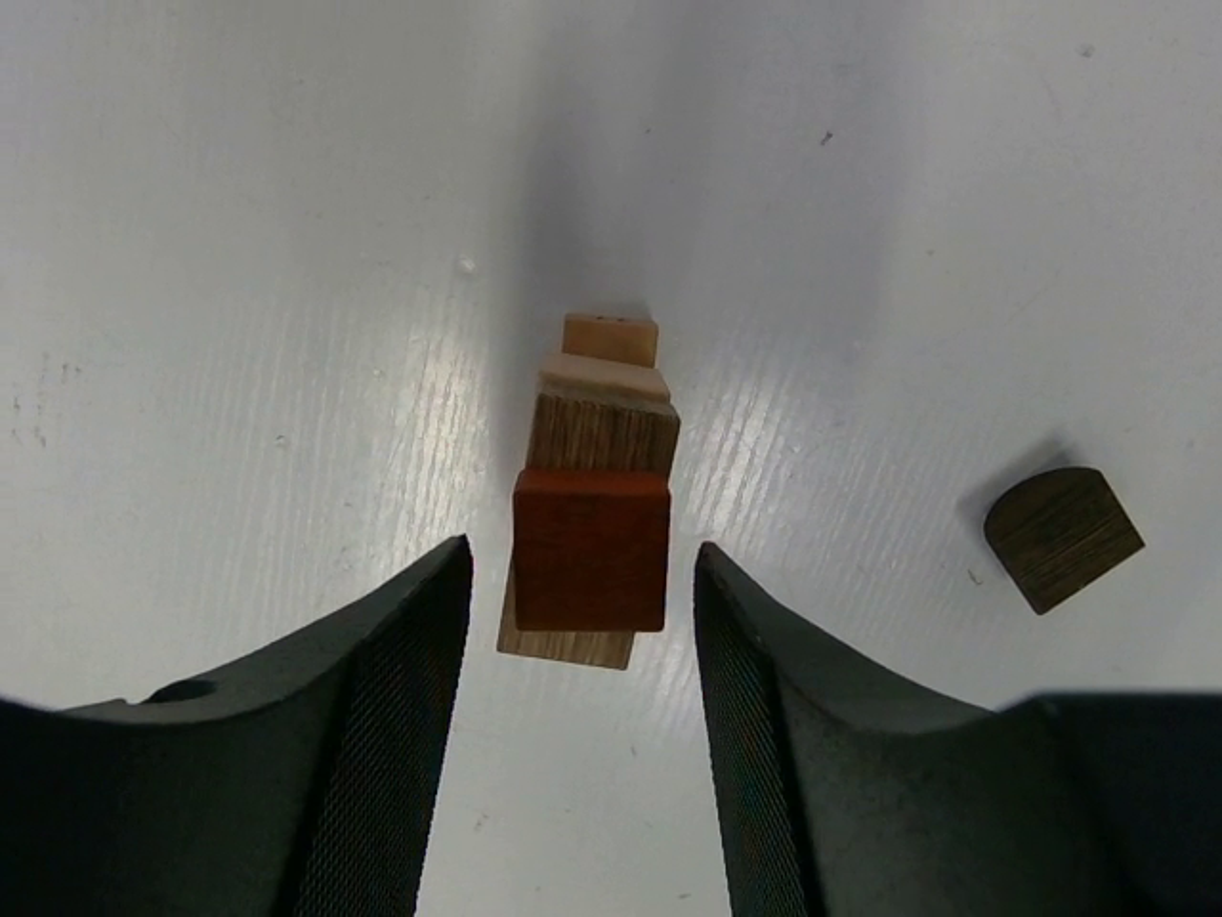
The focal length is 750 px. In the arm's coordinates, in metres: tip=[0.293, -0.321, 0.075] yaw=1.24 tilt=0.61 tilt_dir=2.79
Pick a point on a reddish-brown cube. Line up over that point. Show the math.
Reddish-brown cube: pixel (592, 551)
Spot straight below the gripper: (578, 552)
Error right in the picture ≈ 0.003 m
Error up in the picture ≈ 0.003 m
Picture right, in the arm's axes = (cos(yaw), sin(yaw)) = (cos(1.24), sin(1.24)) = (0.325, 0.946)
Picture up, in the arm's axes = (-sin(yaw), cos(yaw)) = (-0.946, 0.325)
Move = error right · picture right + error up · picture up = 0.003 · (0.325, 0.946) + 0.003 · (-0.946, 0.325) = (-0.002, 0.004) m
Target = tip + move = (0.293, -0.321) + (-0.002, 0.004) = (0.291, -0.317) m
Length of the move = √((-0.002)² + 0.004²) = 0.004 m
Lined up before moving (within 0.02 m)? 0.004 < 0.02, so yes
